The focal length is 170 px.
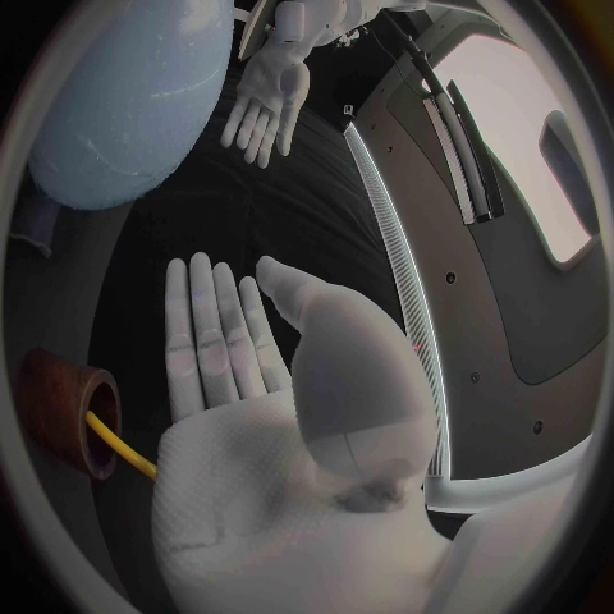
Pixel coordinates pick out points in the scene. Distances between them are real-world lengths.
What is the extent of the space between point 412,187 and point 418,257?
0.559 meters

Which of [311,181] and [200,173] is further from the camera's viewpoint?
[311,181]

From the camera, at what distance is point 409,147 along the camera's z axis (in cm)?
124.3

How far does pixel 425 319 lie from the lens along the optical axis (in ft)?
3.686

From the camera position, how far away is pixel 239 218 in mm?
707

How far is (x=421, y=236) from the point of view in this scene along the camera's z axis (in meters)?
1.191

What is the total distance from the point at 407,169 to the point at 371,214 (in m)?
0.539

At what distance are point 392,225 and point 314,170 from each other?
2.634ft

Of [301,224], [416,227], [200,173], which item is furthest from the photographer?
[416,227]

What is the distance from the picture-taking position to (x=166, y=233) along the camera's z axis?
1.661 ft

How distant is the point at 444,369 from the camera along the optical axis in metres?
0.973

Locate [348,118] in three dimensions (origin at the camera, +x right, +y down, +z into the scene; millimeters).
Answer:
(655, -2146, 1839)

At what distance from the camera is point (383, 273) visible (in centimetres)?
127.9

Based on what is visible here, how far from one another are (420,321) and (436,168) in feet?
3.604

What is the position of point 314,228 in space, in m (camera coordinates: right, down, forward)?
(0.068, -0.371, 0.982)

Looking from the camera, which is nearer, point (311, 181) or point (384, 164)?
point (311, 181)

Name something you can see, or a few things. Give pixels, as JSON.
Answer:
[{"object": "cup", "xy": [51, 398]}, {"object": "yellow handle", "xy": [122, 445]}]

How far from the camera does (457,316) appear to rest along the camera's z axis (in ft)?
3.074
